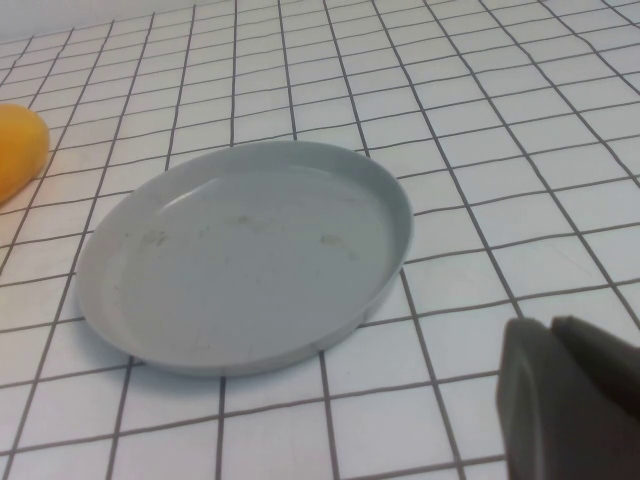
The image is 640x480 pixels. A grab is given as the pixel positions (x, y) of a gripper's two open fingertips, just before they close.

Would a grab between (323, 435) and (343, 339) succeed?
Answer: No

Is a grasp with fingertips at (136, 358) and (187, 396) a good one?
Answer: No

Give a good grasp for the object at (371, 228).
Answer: [[318, 274], [430, 312]]

